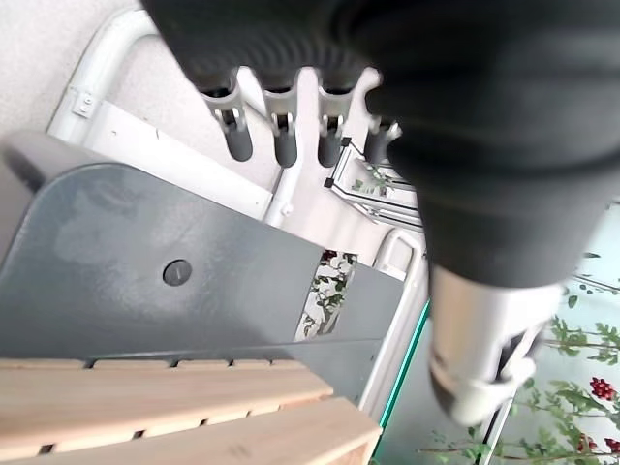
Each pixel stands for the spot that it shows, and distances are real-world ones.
(1) Q: distance between the point at 166,79 and the point at 498,429?
Solution: 1034 mm
(2) What's the length of the vector from the point at 263,186 to the point at 300,269?
Solution: 525 mm
(3) Estimate how far from the lens the point at 126,380 is.
Solution: 218 mm
